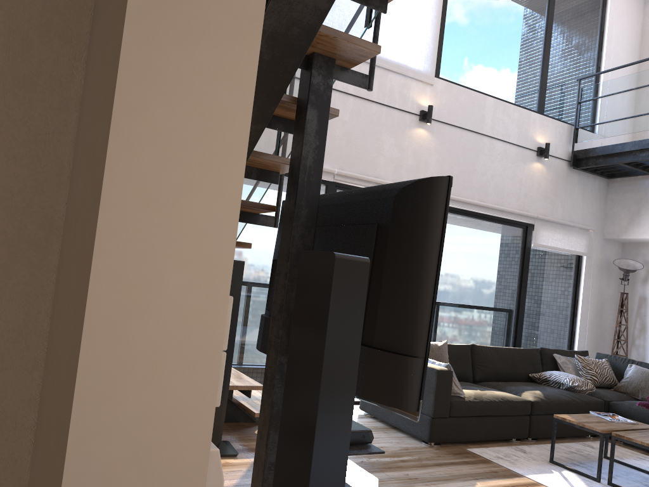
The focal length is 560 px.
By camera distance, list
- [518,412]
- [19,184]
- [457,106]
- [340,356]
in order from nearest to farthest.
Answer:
[19,184] < [340,356] < [518,412] < [457,106]

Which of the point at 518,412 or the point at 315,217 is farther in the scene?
the point at 518,412

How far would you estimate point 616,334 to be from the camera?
7.12 metres

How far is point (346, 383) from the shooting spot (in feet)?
3.46

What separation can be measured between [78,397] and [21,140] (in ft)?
1.60

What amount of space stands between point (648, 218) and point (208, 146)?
23.5 ft

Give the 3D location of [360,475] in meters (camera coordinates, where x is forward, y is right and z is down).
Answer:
(3.38, 0.22, 1.35)

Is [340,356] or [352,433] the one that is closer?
[340,356]

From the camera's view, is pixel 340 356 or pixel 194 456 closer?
pixel 194 456

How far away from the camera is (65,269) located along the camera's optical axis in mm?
711

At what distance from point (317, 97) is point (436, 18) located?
4109 millimetres

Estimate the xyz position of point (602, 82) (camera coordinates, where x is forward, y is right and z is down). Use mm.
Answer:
(6438, 3184, -1947)

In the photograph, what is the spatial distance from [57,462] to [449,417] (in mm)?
4072

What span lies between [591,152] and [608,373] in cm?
250

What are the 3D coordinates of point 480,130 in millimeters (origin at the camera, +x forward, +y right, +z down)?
(5991, 1665, -1298)

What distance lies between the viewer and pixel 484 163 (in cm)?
603

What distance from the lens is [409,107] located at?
5532 mm

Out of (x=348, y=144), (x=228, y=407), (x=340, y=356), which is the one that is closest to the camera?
(x=340, y=356)

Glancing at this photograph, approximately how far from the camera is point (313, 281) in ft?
3.51

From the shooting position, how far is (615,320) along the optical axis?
7148 millimetres

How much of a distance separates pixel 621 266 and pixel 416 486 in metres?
4.87

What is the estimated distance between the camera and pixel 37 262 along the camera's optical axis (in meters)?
0.82

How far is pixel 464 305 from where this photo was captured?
238 inches
